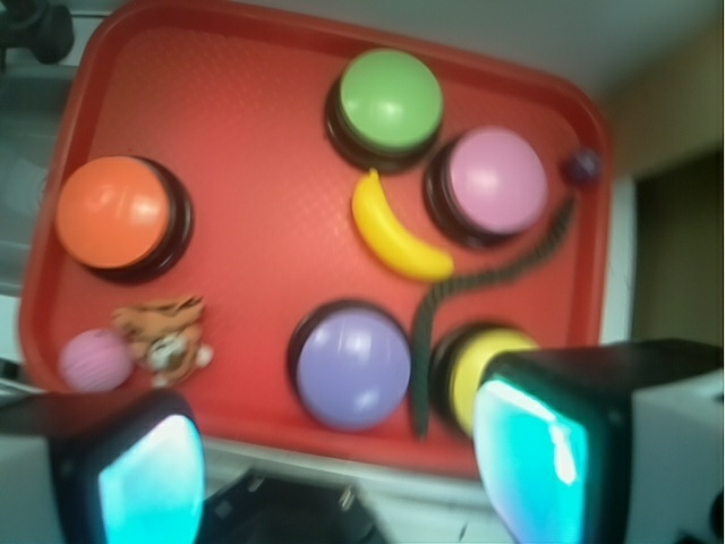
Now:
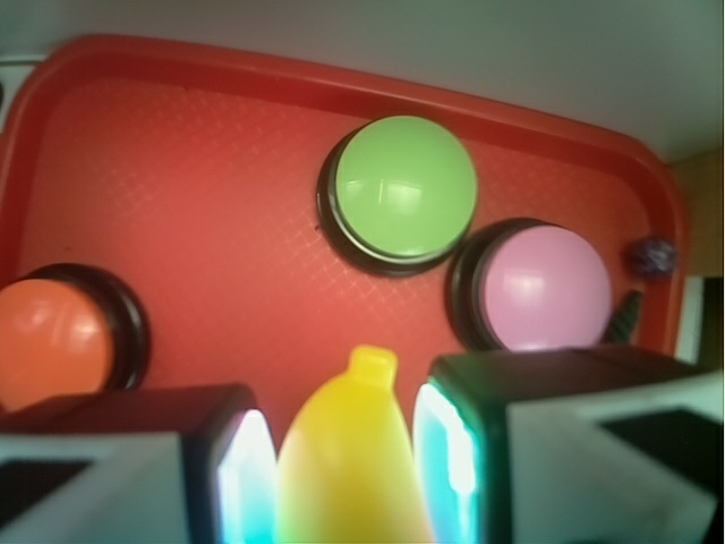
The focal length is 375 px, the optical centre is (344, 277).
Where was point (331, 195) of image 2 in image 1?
[336, 105]
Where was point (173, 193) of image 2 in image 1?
[215, 110]
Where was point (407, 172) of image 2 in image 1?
[391, 87]
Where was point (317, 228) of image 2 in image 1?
[325, 137]
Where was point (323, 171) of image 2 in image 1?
[329, 95]
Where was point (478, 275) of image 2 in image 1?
[446, 166]
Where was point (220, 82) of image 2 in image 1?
[252, 31]
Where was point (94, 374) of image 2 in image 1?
[156, 230]
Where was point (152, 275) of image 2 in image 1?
[197, 170]
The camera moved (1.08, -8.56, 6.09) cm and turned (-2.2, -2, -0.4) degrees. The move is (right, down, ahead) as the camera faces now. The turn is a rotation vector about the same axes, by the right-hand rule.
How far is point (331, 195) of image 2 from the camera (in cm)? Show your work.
In image 1: (336, 105)
Lens distortion: small
With the camera's turn undone = (336, 105) rotated by (2.2, 2, 0.4) degrees = (350, 87)
Parallax in y = 87 − 195 = -108 px
Pixels from centre = 87 − 277 = -190 px
Depth = (focal length × move down − pixels from centre × move ahead) / parallax = (375 × (-8.56) − (-190) × 6.09) / (-108) = (-3210 − (-1157.1)) / (-108) = -2052.9 / (-108) = 19.0 cm
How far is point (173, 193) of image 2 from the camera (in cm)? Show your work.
In image 1: (215, 110)
Lens distortion: small
With the camera's turn undone = (215, 110) rotated by (2.2, 2, 0.4) degrees = (229, 94)
Parallax in y = 94 − 193 = -99 px
Pixels from centre = 94 − 277 = -183 px
Depth = (focal length × move down − pixels from centre × move ahead) / parallax = (375 × (-8.56) − (-183) × 6.09) / (-99) = (-3210 − (-1114.47)) / (-99) = -2095.53 / (-99) = 21.2 cm
